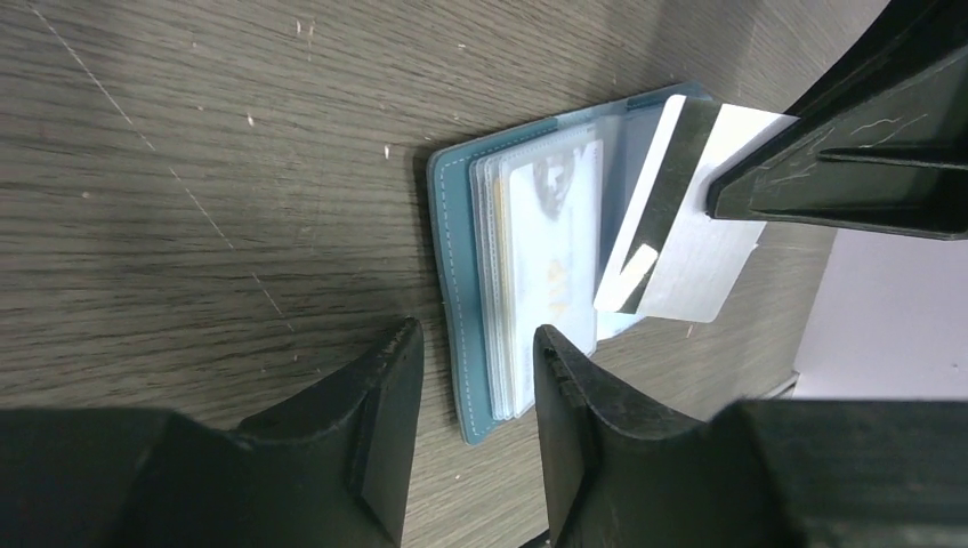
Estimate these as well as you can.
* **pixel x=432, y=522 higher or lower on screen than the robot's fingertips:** Lower.
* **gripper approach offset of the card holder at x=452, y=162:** 1.1 in.
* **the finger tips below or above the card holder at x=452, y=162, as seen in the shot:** Below.
